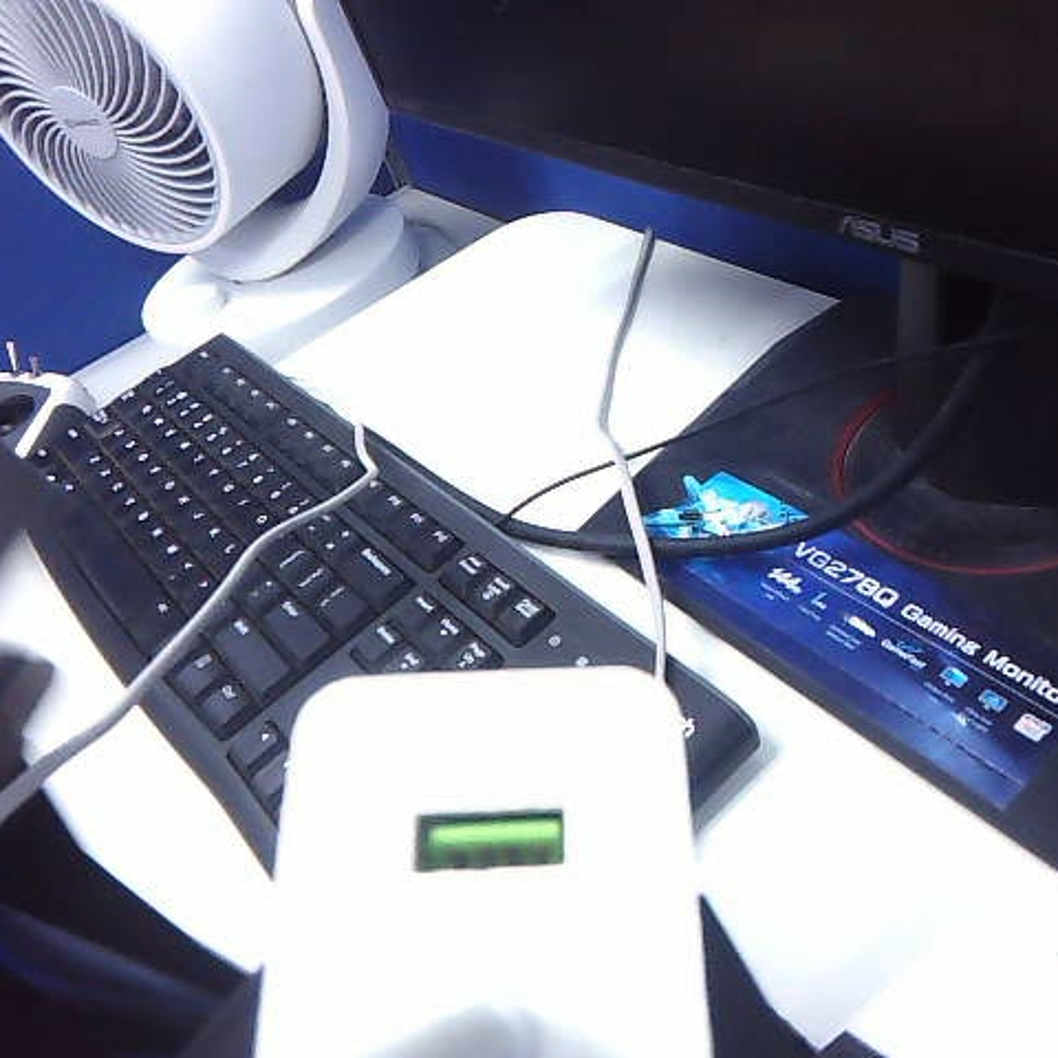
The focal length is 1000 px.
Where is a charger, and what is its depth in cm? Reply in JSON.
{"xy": [483, 871], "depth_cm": 8.5}
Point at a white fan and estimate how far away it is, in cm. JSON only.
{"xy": [137, 122], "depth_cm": 60.9}
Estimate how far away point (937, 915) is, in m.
0.293
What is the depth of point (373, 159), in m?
0.662
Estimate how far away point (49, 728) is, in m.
0.449
